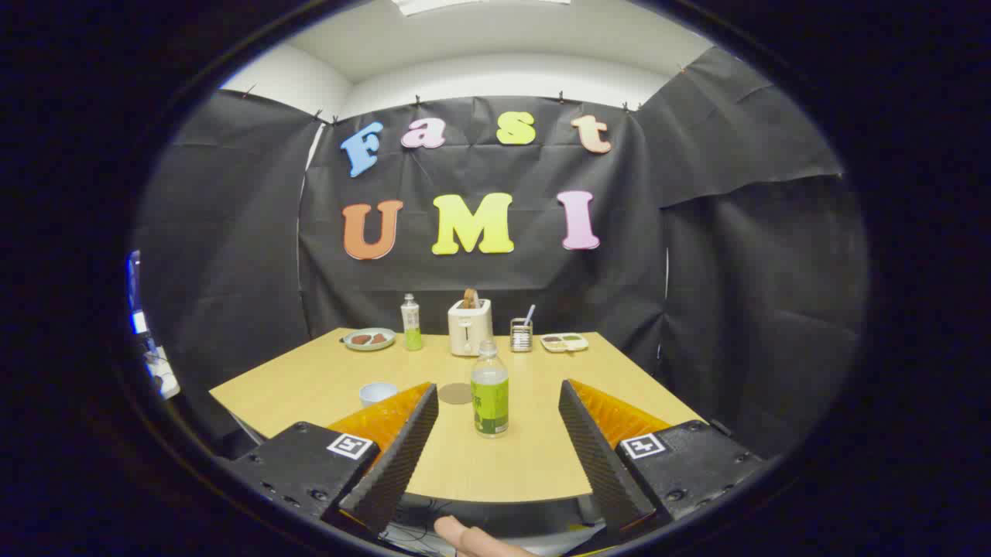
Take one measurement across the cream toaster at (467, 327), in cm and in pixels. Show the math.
Real size ~ 13.2 cm
Opposite edges: (449, 329), (491, 326)
Size in pixels = sqrt((491 - 449)**2 + (329 - 326)**2) = 42 px
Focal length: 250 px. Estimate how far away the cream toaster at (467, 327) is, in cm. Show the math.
Depth = focal length * real size / size in pixels = 250 * 13.2 / 42 = 78.6 cm
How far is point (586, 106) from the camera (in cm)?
96.8
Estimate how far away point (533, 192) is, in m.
1.045
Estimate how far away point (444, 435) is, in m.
0.346
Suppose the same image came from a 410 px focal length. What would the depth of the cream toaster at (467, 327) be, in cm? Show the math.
Depth = focal length * real size / size in pixels = 410 * 13.2 / 42 = 128.9 cm
